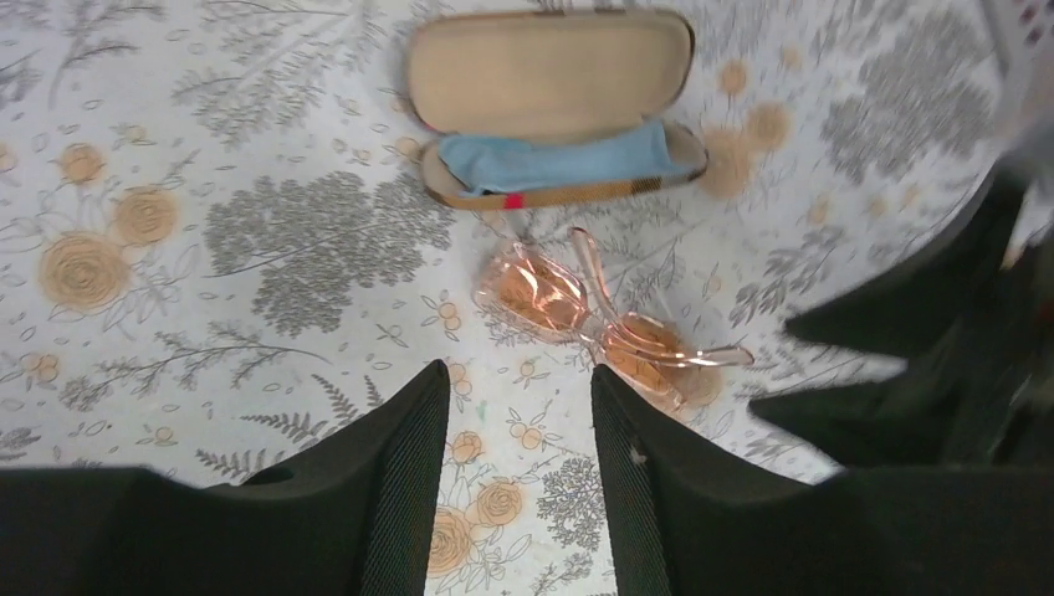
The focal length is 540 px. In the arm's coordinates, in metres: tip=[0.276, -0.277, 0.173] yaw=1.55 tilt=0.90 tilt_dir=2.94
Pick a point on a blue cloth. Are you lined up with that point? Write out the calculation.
Blue cloth: at (499, 167)
Where the gripper would land if it went straight down: (462, 336)
Offset right in the image: about 0.016 m
Offset up in the image: about 0.092 m
Image right, in the arm's axes = (cos(yaw), sin(yaw)) = (cos(1.55), sin(1.55)) = (0.021, 1.000)
Image up, in the arm's axes = (-sin(yaw), cos(yaw)) = (-1.000, 0.021)
Move = offset right * image right + offset up * image up = 0.016 * (0.021, 1.000) + 0.092 * (-1.000, 0.021) = (-0.092, 0.018) m
New position = tip + move = (0.276, -0.277) + (-0.092, 0.018) = (0.184, -0.259) m
Length of the move = sqrt((-0.092)^2 + 0.018^2) = 0.094 m
Lined up (within 0.02 m)? 0.094 >= 0.02, so no
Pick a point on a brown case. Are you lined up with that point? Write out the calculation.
Brown case: at (543, 77)
Where the gripper would land if it went straight down: (462, 336)
Offset right in the image: about 0.044 m
Offset up in the image: about 0.150 m
Image right, in the arm's axes = (cos(yaw), sin(yaw)) = (cos(1.55), sin(1.55)) = (0.021, 1.000)
Image up, in the arm's axes = (-sin(yaw), cos(yaw)) = (-1.000, 0.021)
Move = offset right * image right + offset up * image up = 0.044 * (0.021, 1.000) + 0.150 * (-1.000, 0.021) = (-0.149, 0.047) m
New position = tip + move = (0.276, -0.277) + (-0.149, 0.047) = (0.127, -0.230) m
Length of the move = sqrt((-0.149)^2 + 0.047^2) = 0.156 m
Lined up (within 0.02 m)? 0.156 >= 0.02, so no
